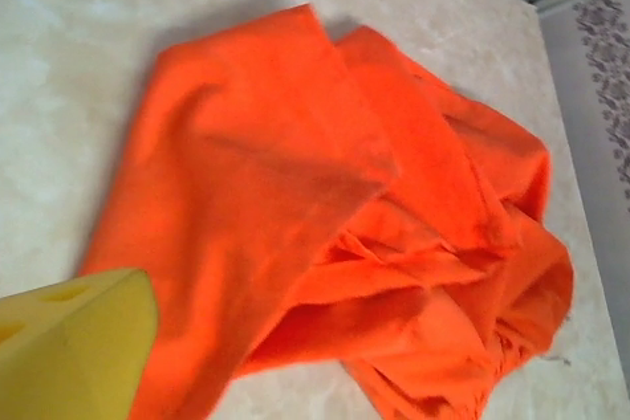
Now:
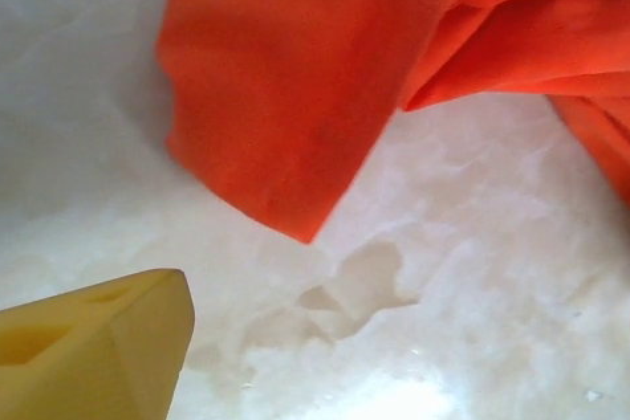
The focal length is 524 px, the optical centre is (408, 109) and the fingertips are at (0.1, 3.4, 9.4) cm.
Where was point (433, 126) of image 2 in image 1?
[243, 387]
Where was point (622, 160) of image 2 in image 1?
[386, 400]
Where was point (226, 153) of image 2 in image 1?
out of view
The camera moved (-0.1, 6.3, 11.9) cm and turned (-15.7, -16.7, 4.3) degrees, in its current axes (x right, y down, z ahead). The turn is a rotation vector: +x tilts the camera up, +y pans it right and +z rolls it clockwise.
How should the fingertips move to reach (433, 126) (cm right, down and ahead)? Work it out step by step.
Same point in image 1: (243, 387)
Lens distortion: small
With the camera's turn undone = (243, 387) rotated by (15.7, 16.7, -4.3) degrees = (423, 220)
Parallax in y = 220 − 126 = 94 px
Pixels from centre = 220 − 109 = 111 px
Depth = (focal length × move down − pixels from centre × move ahead) ÷ parallax = (524 × 6.3 − 111 × 11.9) ÷ 94 = (3301.2 − 1320.9) ÷ 94 = 1980.3 ÷ 94 = 21.1 cm
Right of the camera = (x − centre x) × depth ÷ focal length = (433 − 408) × 21.1 ÷ 524 = 1.0 cm
Down from the camera = (y − centre y) × depth ÷ focal length = (126 − 109) × 21.1 ÷ 524 = 0.7 cm
From the fingertips = (right, down, depth) − fingertips = (1.0, 0.7, 21.1) − (0.1, 3.4, 9.4) = (0.9, -2.7, 11.7) cm
If I closed now, would that point be between the fingertips? no
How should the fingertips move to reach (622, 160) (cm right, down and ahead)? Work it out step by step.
Same point in image 1: (386, 400)
Lens distortion: small
With the camera's turn undone = (386, 400) rotated by (15.7, 16.7, -4.3) degrees = (552, 234)
Parallax in y = 234 − 160 = 74 px
Pixels from centre = 234 − 109 = 125 px
Depth = (focal length × move down − pixels from centre × move ahead) ÷ parallax = (524 × 6.3 − 125 × 11.9) ÷ 74 = (3301.2 − 1487.5) ÷ 74 = 1813.7 ÷ 74 = 24.5 cm
Right of the camera = (x − centre x) × depth ÷ focal length = (622 − 408) × 24.5 ÷ 524 = 10.0 cm
Down from the camera = (y − centre y) × depth ÷ focal length = (160 − 109) × 24.5 ÷ 524 = 2.4 cm
From the fingertips = (right, down, depth) − fingertips = (10.0, 2.4, 24.5) − (0.1, 3.4, 9.4) = (9.9, -1.0, 15.1) cm
If I closed now, would that point be between the fingertips? no
